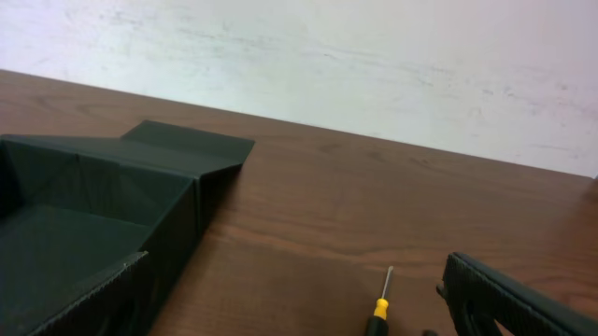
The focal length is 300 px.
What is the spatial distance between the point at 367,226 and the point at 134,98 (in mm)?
518

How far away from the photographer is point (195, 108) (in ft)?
1.99

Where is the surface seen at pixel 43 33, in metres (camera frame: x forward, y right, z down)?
(0.576, -0.485, -0.256)

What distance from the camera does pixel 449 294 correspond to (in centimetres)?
9.3

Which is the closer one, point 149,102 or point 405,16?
point 405,16

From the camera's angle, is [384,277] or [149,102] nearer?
[384,277]

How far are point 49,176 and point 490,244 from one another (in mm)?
513

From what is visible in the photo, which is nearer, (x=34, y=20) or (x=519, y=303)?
(x=519, y=303)

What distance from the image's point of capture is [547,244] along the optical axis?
1.330ft

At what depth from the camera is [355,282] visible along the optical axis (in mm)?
305

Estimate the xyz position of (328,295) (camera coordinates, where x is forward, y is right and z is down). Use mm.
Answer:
(288, 31, 123)

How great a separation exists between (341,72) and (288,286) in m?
0.40

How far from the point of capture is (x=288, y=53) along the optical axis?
1.802 feet

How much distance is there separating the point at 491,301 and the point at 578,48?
0.65 metres

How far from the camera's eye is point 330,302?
0.922ft

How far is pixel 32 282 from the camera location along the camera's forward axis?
0.25 meters

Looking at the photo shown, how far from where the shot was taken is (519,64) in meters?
0.53
